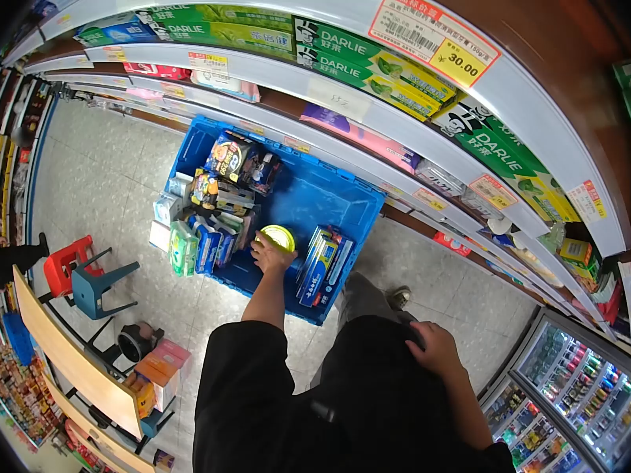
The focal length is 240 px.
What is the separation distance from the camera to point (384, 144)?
14.50 inches

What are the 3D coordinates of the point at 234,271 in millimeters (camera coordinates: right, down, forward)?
(-269, 116, 764)

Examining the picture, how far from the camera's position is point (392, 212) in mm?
1208

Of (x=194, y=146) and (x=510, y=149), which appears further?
(x=194, y=146)

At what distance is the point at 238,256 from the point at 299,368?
1210 mm

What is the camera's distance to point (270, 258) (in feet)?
2.312

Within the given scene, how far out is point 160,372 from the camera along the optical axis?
4.053ft

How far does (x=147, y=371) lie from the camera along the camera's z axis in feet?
3.897

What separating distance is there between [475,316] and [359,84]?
1974 mm

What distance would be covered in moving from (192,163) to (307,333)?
1.290 m

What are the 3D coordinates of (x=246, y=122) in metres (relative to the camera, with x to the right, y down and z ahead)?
(-0.181, -0.295, 0.562)

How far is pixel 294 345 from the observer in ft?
5.214

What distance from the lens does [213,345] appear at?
0.367 metres

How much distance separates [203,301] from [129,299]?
2.443ft

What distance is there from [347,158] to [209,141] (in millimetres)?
503

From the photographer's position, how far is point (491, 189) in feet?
0.796

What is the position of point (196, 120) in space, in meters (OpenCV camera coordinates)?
(-0.346, -0.334, 0.580)

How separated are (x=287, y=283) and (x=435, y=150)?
2.242ft

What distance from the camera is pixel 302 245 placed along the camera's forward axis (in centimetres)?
91.4
